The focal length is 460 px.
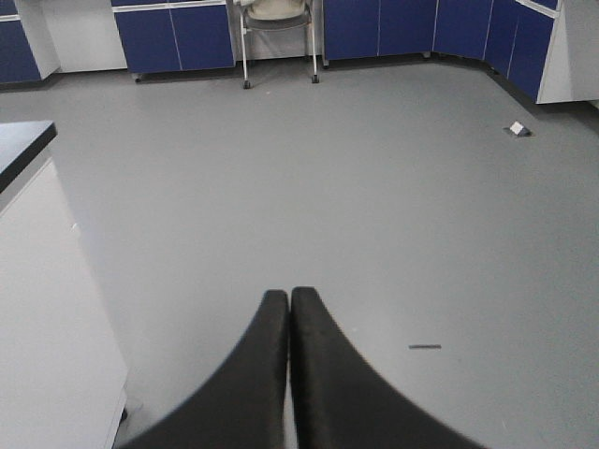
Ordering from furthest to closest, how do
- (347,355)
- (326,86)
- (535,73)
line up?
(326,86)
(535,73)
(347,355)

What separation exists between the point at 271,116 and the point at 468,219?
4.616 ft

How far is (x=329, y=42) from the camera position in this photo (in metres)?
3.353

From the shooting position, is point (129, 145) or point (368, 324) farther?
point (129, 145)

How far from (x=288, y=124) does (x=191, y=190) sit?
81.2 cm

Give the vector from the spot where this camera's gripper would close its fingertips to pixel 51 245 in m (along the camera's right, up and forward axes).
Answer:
(-0.431, -0.045, 0.723)

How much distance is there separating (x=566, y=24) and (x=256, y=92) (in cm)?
181.4

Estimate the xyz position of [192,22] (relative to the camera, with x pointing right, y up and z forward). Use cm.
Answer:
(-67.9, 127.2, 325.1)

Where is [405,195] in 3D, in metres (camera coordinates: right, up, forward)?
(0.487, 0.038, 1.934)

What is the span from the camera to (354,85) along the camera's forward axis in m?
3.136

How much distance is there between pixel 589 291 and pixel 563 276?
0.269ft

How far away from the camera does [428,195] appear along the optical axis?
1.916 metres

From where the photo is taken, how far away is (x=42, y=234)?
2.668 feet

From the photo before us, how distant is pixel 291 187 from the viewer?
6.718 feet

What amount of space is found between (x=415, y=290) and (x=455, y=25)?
2390mm

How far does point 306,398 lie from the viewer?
7.9 cm

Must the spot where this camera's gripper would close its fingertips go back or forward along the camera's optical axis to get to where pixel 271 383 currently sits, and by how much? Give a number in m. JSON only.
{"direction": "back", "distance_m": 0.046}

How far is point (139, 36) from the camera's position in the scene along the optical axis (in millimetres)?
3289

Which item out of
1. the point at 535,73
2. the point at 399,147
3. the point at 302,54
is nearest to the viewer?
the point at 399,147

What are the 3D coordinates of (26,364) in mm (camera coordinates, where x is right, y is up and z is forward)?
(-421, -257, 745)

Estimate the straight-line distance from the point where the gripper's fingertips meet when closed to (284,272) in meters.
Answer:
1.462

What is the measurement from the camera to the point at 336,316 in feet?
4.545

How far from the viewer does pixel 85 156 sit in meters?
2.471

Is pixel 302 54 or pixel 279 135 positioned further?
pixel 302 54

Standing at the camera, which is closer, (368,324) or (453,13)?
(368,324)

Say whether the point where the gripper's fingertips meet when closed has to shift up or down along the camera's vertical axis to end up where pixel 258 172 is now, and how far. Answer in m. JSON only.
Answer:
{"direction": "up", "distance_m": 0.180}

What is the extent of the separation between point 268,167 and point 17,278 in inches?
60.98
